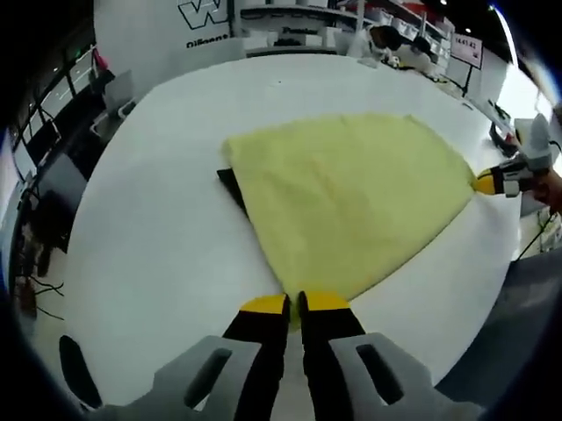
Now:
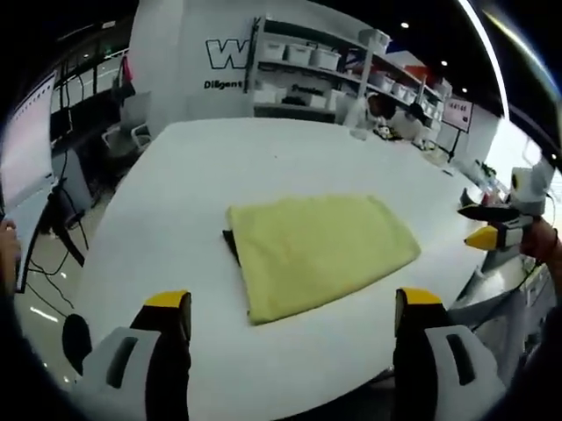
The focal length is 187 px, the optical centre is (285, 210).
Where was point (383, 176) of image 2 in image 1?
[410, 99]
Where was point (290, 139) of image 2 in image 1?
[293, 67]
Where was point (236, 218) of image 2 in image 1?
[237, 150]
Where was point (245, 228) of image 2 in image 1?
[253, 160]
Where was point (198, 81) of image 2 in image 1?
[179, 42]
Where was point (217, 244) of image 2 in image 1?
[213, 191]
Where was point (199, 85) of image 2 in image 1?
[181, 46]
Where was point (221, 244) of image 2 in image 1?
[218, 189]
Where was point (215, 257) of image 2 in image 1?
[210, 214]
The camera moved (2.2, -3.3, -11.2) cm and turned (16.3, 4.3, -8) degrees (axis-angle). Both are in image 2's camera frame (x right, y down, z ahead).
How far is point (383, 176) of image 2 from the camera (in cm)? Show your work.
Same point in image 1: (410, 99)
Lens distortion: too large to triangulate
Depth by eye ≈ 59.1 cm
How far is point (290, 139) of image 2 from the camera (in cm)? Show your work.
Same point in image 1: (293, 67)
Lens distortion: too large to triangulate
Depth by eye ≈ 72.8 cm
